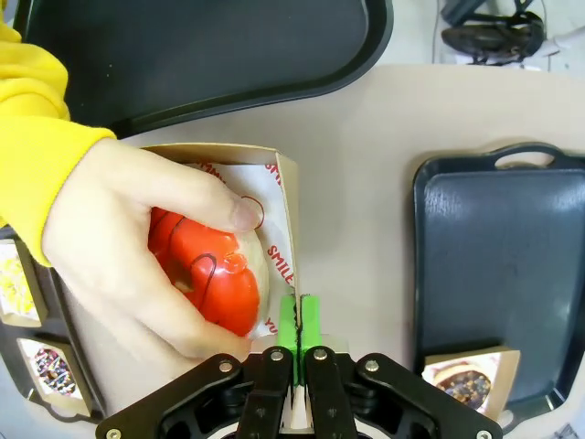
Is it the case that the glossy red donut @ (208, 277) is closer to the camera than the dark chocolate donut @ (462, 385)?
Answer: yes
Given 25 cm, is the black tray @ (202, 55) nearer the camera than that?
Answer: no
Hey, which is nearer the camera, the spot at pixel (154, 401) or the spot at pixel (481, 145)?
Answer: The spot at pixel (154, 401) is closest.
